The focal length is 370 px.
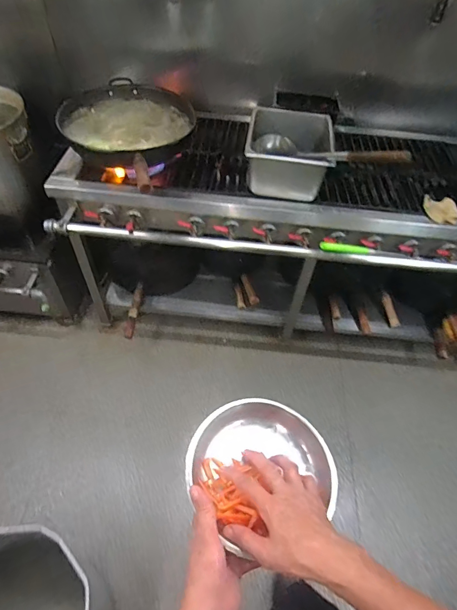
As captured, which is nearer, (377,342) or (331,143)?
(331,143)

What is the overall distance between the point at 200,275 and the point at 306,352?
1.964ft

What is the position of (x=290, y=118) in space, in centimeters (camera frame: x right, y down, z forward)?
(20.2, -60.3, 120.8)

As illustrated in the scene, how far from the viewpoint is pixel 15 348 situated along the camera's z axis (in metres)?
1.78

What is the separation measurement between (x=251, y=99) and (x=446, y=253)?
939mm

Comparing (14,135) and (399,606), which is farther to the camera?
(14,135)

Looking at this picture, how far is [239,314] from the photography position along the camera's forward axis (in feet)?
5.48

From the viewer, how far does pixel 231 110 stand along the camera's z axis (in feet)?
4.94

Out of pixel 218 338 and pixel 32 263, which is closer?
pixel 32 263

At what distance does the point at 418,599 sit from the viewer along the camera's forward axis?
377 millimetres

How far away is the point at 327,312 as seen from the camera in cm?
160.7

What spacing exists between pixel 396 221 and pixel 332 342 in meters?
0.67

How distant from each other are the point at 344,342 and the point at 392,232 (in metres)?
0.63

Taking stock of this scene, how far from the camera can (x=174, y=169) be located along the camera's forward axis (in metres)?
1.24

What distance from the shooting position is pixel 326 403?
64.71 inches

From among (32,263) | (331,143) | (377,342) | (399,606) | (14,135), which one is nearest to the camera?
(399,606)

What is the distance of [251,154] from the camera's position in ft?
3.57

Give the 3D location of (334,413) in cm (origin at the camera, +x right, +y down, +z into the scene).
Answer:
(46.3, 47.4, 163.5)

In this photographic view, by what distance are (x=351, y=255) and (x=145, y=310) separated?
0.89m

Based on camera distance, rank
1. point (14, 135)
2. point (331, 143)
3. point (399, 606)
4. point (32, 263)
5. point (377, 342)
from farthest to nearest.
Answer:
point (377, 342) → point (32, 263) → point (14, 135) → point (331, 143) → point (399, 606)

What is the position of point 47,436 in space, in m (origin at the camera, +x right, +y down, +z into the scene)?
(-0.720, 0.524, 1.486)

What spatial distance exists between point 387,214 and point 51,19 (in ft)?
4.56

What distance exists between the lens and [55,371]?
1768 millimetres
